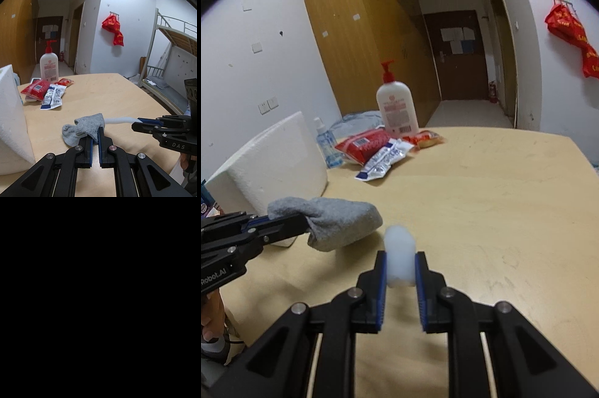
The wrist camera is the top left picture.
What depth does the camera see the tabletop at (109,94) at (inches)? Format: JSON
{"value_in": 15.4}
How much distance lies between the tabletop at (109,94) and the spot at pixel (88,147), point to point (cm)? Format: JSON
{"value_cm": 32.3}
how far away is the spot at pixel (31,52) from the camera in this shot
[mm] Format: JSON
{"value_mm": 2036}
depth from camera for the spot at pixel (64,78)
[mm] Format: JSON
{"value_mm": 402}
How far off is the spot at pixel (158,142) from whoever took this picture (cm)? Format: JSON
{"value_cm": 21.8}
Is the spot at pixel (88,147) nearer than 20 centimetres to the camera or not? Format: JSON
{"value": true}
